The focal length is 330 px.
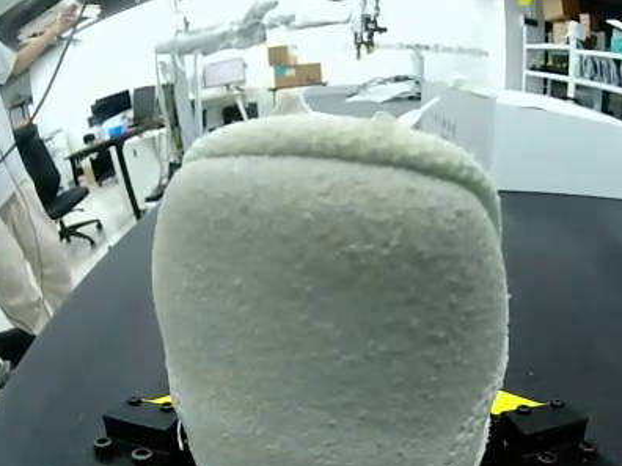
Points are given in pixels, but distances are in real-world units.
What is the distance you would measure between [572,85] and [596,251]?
4124mm

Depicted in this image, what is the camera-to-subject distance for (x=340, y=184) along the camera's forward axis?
0.152 ft

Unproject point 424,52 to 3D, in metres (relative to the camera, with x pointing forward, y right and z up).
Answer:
(3.482, 1.309, 2.257)

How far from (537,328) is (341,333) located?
160mm

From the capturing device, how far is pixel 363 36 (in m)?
1.422

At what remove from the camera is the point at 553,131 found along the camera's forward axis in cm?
27.6

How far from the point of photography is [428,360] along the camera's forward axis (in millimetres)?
46

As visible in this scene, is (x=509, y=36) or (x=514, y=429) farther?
(x=509, y=36)

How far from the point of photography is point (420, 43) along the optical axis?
3.470 metres

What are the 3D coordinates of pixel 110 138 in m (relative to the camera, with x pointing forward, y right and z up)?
(1.554, -1.115, 0.543)

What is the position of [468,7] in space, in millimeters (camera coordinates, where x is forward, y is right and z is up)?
(3285, 1934, 3079)

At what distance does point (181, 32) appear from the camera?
4.816 ft

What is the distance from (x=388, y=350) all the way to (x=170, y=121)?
2185 millimetres

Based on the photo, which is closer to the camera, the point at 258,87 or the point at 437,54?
the point at 437,54

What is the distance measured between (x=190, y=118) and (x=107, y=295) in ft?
6.424

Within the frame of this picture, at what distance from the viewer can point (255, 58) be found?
3850 mm

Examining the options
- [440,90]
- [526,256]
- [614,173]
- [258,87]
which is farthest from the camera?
[258,87]

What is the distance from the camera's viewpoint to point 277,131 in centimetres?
5.0

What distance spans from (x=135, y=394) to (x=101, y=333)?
70 millimetres

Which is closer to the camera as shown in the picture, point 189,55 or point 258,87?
point 189,55

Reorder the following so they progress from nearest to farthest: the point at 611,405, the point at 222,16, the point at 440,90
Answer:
the point at 611,405 < the point at 440,90 < the point at 222,16

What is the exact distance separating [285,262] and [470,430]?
0.045 meters

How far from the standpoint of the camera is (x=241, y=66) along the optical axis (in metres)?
3.920
